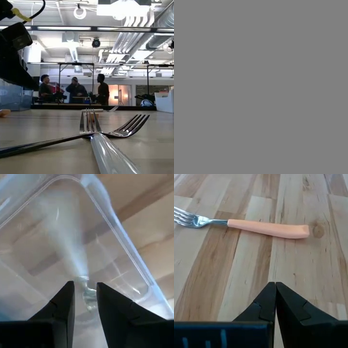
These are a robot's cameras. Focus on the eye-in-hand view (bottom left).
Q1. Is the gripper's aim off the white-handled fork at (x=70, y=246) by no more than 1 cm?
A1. No

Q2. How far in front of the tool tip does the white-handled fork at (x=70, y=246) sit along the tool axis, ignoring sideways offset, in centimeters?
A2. 5.2 cm

